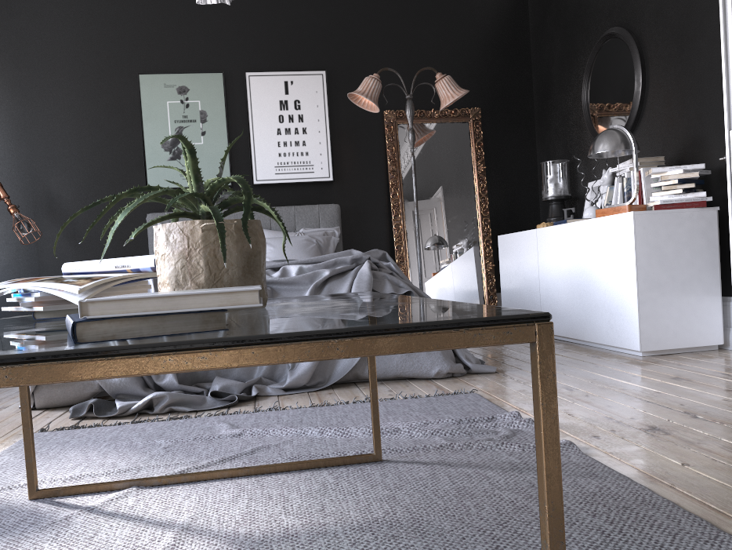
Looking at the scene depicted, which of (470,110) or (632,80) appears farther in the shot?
(470,110)

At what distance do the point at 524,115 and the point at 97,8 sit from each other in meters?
4.21

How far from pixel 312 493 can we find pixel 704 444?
128 centimetres

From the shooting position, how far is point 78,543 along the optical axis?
1.71 m

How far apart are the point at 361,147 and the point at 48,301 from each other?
5488 mm

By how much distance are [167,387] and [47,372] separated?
2.98 metres

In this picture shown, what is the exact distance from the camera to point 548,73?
6749mm

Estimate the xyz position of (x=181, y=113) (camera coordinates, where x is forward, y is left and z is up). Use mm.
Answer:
(6558, 1721, 1503)

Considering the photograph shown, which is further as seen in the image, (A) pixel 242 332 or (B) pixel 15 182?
(B) pixel 15 182

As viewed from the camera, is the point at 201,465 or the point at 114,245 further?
the point at 114,245

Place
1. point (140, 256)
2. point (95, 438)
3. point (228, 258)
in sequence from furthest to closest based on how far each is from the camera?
point (95, 438)
point (140, 256)
point (228, 258)

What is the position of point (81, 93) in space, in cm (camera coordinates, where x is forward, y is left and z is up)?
(648, 261, 166)

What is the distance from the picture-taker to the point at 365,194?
270 inches

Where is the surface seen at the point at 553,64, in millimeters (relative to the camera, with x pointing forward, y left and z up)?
(6619, -1774, 1982)

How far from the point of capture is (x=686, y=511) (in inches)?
64.5

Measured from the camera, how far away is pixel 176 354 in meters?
0.78

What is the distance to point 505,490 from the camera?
188cm

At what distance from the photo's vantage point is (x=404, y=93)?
6.93 metres

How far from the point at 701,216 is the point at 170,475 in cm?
349

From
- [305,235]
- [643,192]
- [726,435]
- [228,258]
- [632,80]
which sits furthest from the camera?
[305,235]

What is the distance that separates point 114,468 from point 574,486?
5.05ft

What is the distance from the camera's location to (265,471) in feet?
7.23

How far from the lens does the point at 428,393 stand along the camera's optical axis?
347 cm
